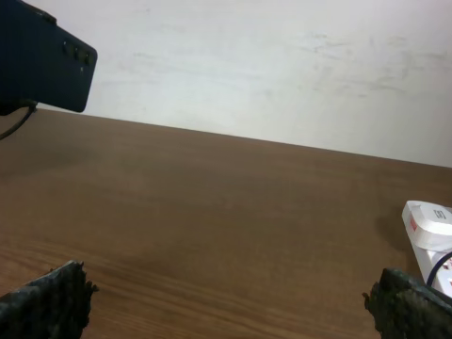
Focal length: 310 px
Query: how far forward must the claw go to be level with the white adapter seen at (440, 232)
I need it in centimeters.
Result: Roughly 19.1 cm.
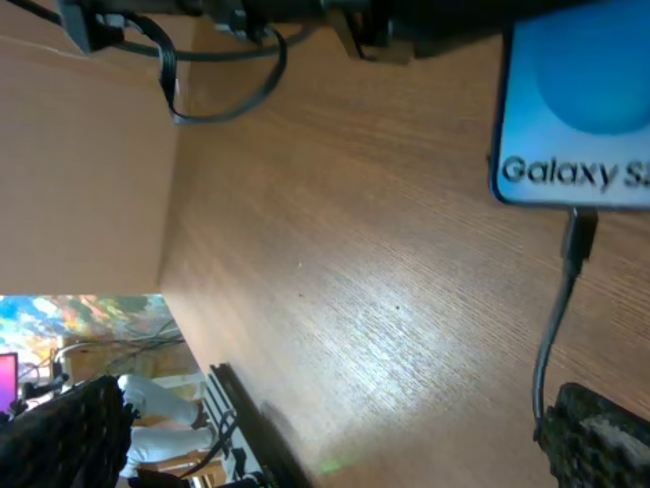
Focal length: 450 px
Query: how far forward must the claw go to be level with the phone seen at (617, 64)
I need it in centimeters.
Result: Roughly 9.7 cm.
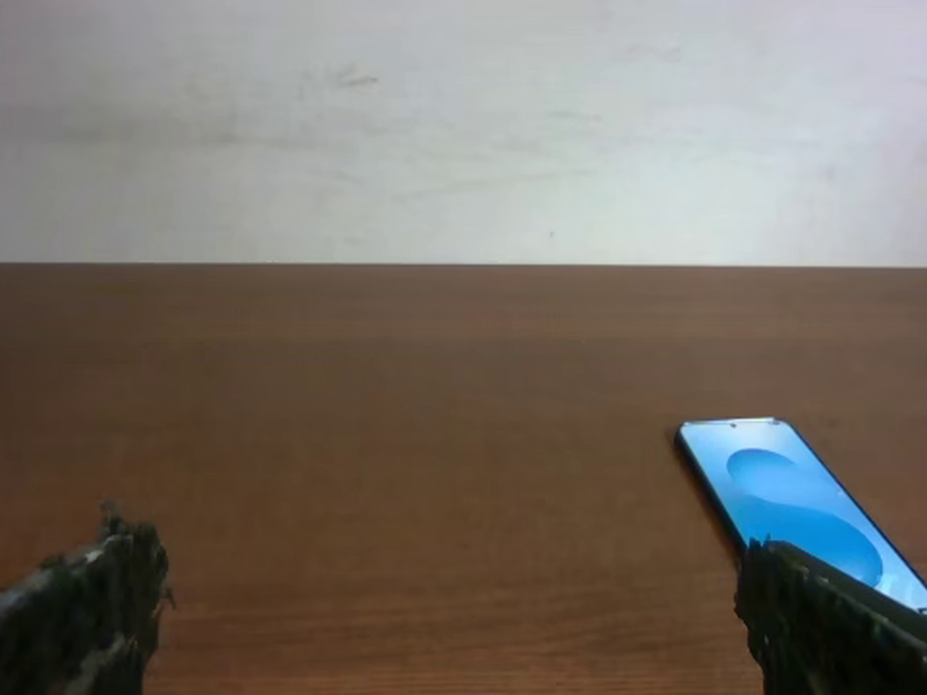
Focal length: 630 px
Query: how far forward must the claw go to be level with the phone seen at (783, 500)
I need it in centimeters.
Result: Roughly 19.8 cm.
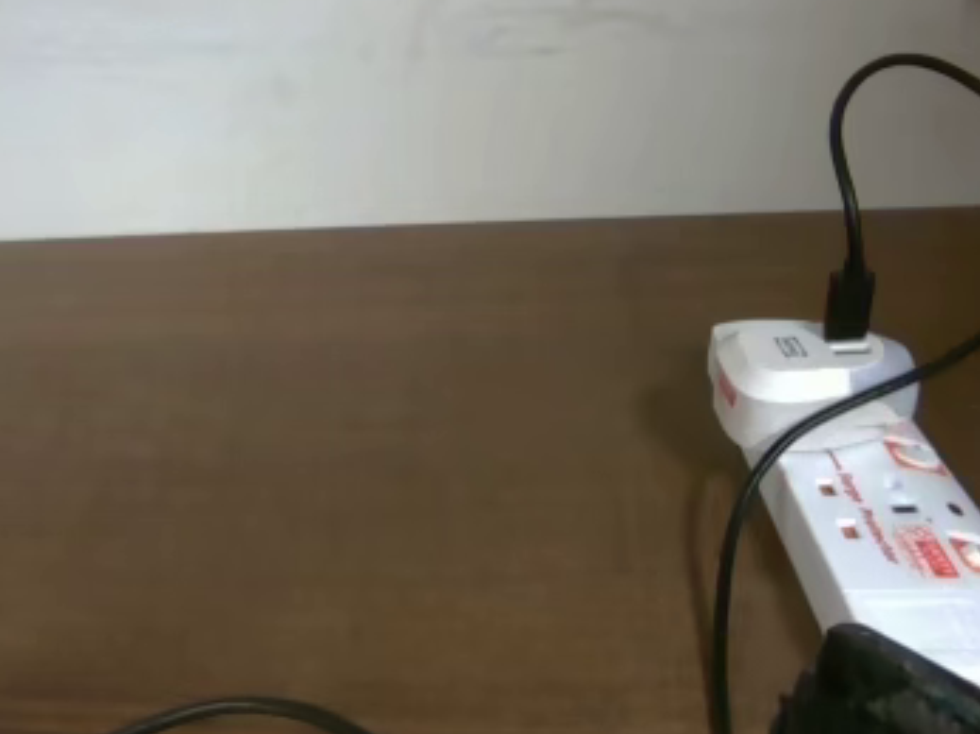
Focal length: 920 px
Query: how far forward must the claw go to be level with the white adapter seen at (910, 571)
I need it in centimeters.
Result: Roughly 16.2 cm.
